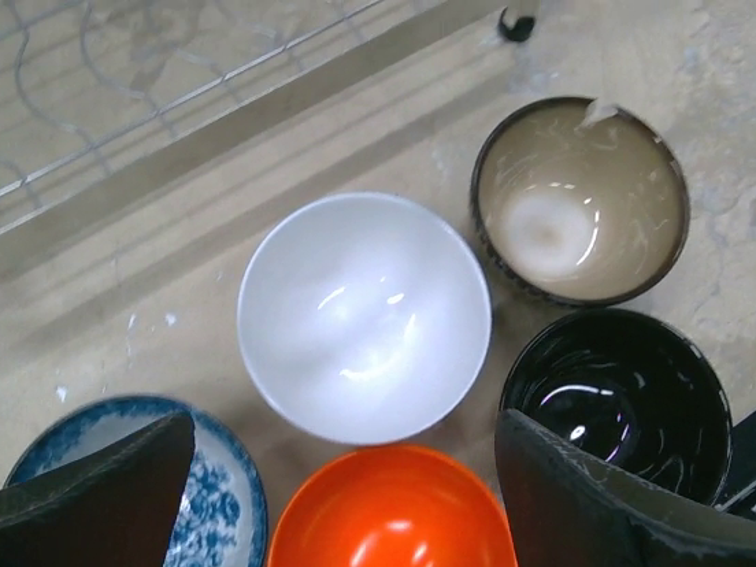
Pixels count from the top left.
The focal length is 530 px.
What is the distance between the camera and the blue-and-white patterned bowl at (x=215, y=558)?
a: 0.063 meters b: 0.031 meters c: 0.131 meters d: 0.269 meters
d
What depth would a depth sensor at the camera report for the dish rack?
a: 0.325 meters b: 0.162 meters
a
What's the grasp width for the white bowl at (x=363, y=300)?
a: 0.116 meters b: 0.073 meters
a
